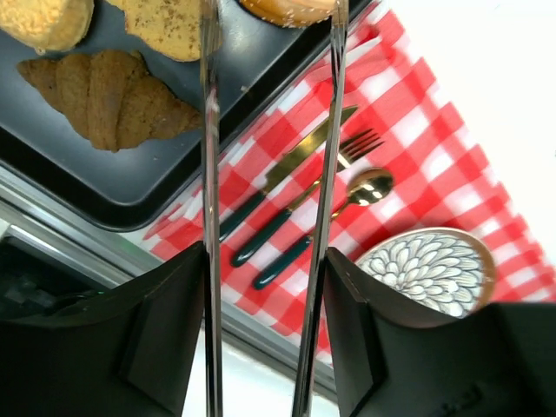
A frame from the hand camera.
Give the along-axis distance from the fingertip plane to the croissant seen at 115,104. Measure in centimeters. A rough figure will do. approximately 11 centimeters
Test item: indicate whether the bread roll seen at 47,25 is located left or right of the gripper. left
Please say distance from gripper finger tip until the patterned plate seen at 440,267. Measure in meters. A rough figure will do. approximately 0.33 meters
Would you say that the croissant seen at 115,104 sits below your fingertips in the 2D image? no
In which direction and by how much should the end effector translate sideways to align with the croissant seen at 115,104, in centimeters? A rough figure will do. left: 10 centimeters
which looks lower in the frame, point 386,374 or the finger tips point 386,374
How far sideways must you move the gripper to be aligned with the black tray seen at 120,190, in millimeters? left: 136 millimeters
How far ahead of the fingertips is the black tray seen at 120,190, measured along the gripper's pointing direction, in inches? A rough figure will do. approximately 5 inches
